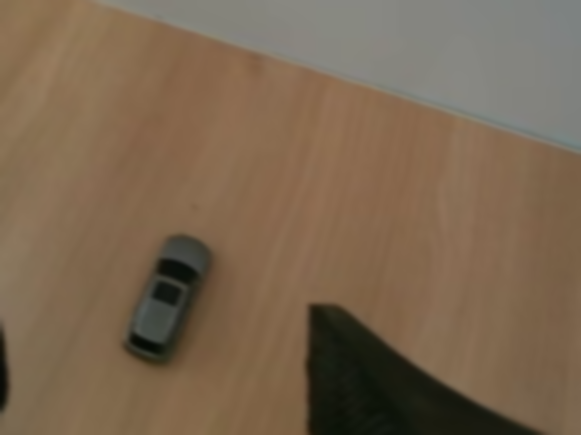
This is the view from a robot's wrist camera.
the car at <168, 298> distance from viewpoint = 29 cm
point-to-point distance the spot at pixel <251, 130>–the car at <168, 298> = 12 cm
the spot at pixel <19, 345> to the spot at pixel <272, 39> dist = 23 cm
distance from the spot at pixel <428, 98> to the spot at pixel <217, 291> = 18 cm
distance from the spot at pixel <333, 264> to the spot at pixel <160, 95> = 15 cm
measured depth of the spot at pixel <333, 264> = 34 cm
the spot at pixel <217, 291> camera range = 32 cm
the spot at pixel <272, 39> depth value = 37 cm
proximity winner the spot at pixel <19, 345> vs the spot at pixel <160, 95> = The spot at pixel <19, 345>
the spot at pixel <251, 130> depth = 36 cm
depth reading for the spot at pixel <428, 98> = 38 cm
